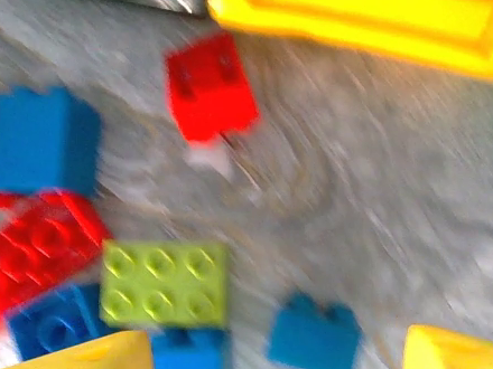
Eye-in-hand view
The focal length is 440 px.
Imagine someone sliding the yellow-green brick @ <163, 282> over to the small blue brick @ <313, 336>. Right or left, in the image? Answer in JSON. -> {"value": "right"}
If the gripper moves 4 centimeters straight forward, do its fingertips overshoot the position level with the yellow-green brick @ <163, 282>? Answer in JSON. -> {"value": false}
